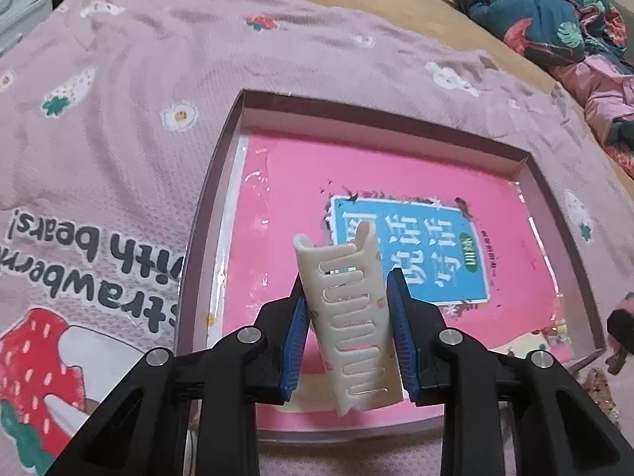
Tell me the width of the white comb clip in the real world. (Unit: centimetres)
~2.6 cm
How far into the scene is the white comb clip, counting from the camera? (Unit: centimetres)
~9.6 cm
